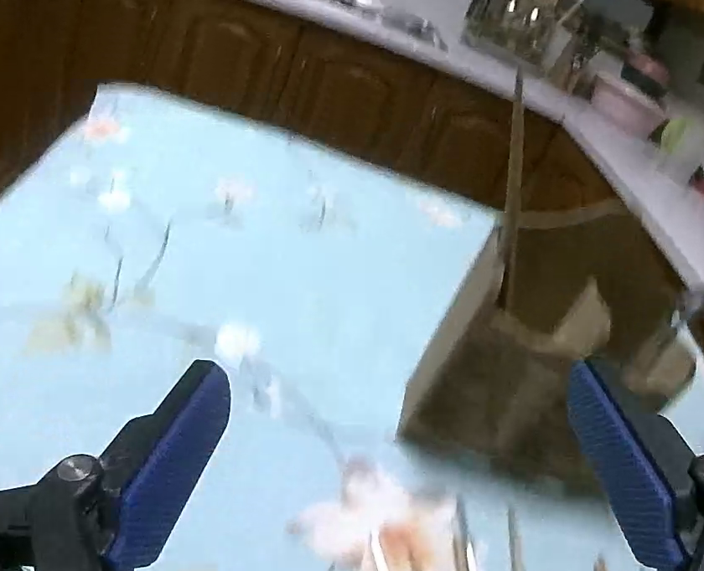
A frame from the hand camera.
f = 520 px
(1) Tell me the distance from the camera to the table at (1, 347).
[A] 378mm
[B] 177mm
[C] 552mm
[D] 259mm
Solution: [D]
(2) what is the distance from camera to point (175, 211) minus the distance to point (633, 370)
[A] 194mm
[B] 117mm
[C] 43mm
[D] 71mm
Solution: [B]
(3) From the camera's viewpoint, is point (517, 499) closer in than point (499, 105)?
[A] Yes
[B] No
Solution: [A]
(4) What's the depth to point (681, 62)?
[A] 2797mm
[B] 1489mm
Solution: [B]
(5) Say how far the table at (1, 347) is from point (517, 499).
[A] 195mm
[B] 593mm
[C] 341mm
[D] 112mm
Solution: [C]
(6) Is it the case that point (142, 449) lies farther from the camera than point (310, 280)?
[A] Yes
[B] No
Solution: [B]
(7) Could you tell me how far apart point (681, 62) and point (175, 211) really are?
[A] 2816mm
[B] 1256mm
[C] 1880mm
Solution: [C]
